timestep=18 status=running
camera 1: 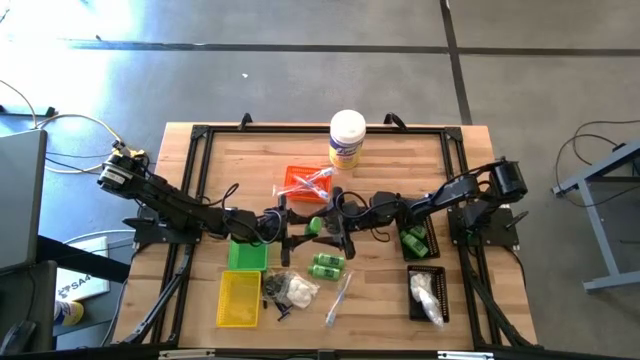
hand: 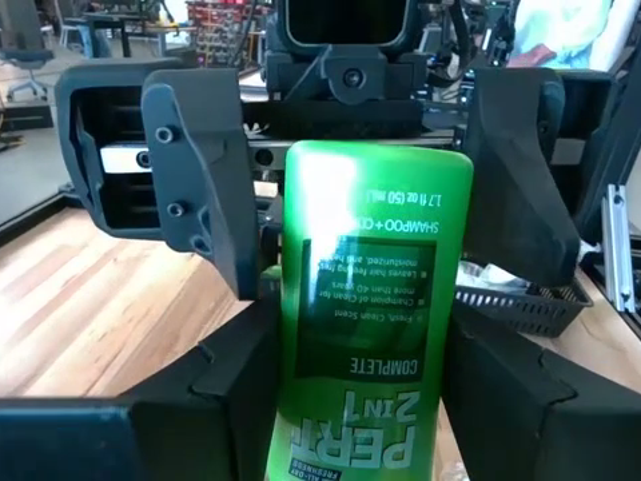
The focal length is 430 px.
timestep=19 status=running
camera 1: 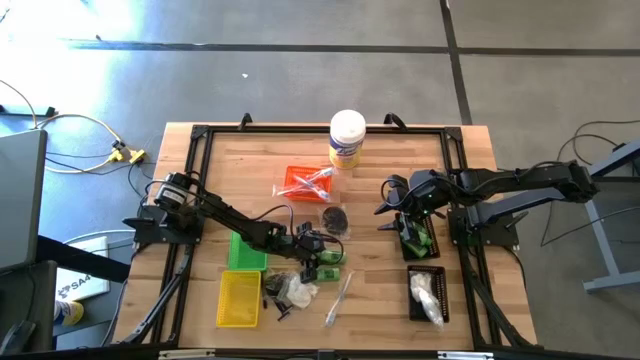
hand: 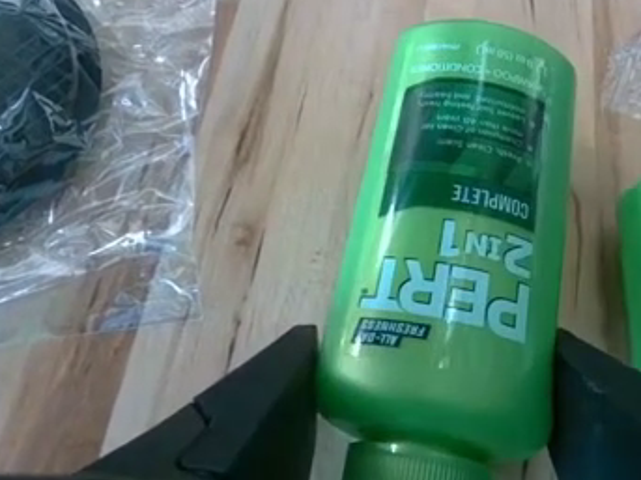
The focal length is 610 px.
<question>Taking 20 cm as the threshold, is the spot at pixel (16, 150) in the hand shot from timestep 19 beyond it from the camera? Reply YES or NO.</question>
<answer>NO</answer>
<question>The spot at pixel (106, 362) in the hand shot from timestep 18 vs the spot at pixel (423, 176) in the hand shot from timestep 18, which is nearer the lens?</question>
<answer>the spot at pixel (423, 176) in the hand shot from timestep 18</answer>
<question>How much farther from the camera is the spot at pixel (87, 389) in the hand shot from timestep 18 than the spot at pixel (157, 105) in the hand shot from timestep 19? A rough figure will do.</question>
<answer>20 cm</answer>
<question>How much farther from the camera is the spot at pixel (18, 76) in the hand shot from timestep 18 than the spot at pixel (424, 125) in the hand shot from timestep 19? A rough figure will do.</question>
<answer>407 cm</answer>
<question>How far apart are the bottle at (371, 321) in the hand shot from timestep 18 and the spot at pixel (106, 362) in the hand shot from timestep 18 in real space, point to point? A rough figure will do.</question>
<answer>35 cm</answer>
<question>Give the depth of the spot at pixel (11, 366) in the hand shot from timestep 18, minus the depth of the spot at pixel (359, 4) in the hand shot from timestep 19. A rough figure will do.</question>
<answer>20 cm</answer>
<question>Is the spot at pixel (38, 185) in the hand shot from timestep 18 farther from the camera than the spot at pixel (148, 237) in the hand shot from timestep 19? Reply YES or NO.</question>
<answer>YES</answer>
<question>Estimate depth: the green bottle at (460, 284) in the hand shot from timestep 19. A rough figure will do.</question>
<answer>9 cm</answer>
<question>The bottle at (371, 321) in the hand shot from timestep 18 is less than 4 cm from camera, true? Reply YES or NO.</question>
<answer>NO</answer>
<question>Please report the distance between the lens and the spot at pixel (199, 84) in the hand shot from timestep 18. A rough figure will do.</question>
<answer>13 cm</answer>
